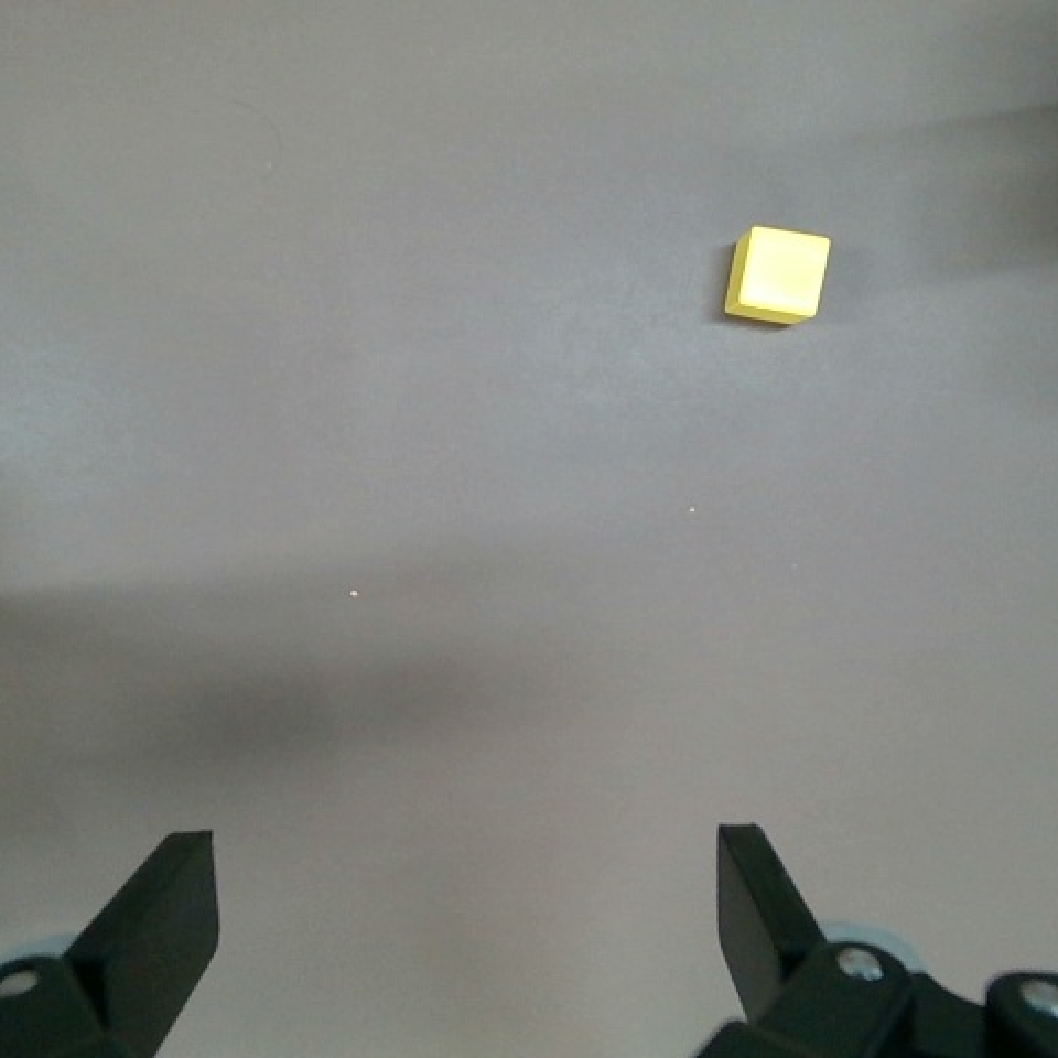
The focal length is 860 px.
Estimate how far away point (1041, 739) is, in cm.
60.5
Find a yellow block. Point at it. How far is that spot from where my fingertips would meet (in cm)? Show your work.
Where the fingertips would meet: pixel (467, 842), depth ~ 16.4 cm
Yellow block: pixel (779, 265), depth ~ 52.1 cm
Ahead = object depth - fingertip depth = 52.1 - 16.4 = 35.7 cm
Right of the fingertips ~ 16.8 cm
Down from the fingertips ~ -22.3 cm
Distance = sqrt(ahead**2 + right**2 + down**2) = sqrt(35.7**2 + 16.8**2 + (-22.3)**2) = 45.3 cm
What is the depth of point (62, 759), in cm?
63.3
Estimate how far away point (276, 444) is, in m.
0.60
